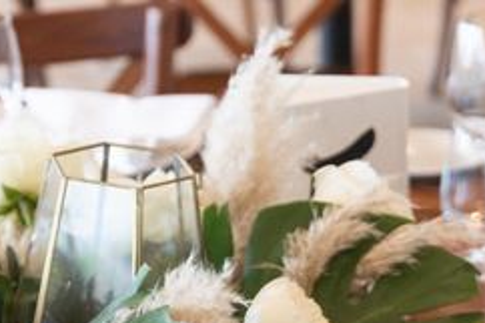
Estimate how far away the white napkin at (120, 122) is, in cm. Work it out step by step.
Edge pixels: (23, 95), (216, 104)
True size ~ 16.1 cm
Size in the image = sqrt((216 - 23)**2 + (104 - 95)**2) = 193 px
Focal length ~ 2530 px
Distance from the camera = focal length * true size / size in the image = 2530 * 16.1 / 193 = 211.1 cm
